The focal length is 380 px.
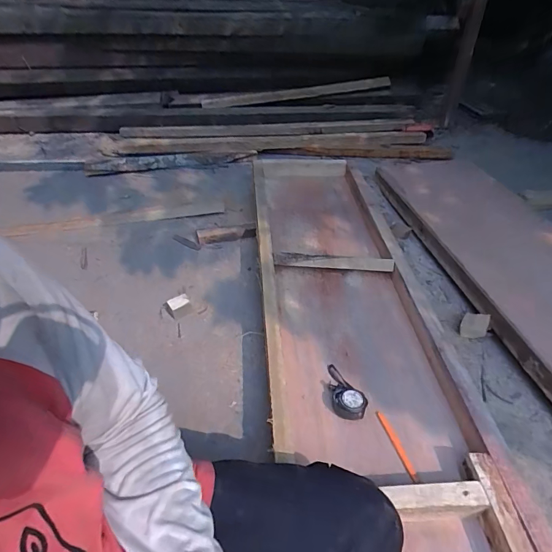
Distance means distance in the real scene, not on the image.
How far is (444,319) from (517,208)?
51.9 centimetres

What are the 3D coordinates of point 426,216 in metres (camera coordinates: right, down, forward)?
(0.496, -0.195, 1.261)

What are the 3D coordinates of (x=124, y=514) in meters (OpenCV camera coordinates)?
(-0.129, 0.205, 0.328)

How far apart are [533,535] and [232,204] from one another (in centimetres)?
124.1

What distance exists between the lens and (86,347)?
0.997 ft

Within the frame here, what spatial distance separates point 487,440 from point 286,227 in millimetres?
794

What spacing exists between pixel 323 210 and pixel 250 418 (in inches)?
29.53

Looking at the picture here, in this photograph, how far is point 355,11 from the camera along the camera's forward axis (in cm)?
174.9

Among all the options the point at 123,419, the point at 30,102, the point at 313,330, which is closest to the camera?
the point at 123,419

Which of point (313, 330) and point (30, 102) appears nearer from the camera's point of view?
point (313, 330)

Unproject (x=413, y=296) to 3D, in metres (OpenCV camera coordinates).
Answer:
(0.358, 0.054, 1.001)

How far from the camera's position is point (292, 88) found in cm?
197.7

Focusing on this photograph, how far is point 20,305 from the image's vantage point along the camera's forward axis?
0.22 m

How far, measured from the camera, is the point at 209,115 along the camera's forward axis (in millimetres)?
1842

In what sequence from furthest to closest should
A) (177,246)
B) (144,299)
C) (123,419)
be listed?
1. (177,246)
2. (144,299)
3. (123,419)

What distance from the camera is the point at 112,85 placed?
1.94 metres

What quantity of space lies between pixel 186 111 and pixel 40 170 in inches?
27.83

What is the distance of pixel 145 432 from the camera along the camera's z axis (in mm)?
363

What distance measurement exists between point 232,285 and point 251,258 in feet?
0.37

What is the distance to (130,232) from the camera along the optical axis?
4.129ft

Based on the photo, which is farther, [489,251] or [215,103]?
[215,103]

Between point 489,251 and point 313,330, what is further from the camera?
point 489,251

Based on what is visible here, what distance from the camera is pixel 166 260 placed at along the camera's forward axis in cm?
118.6
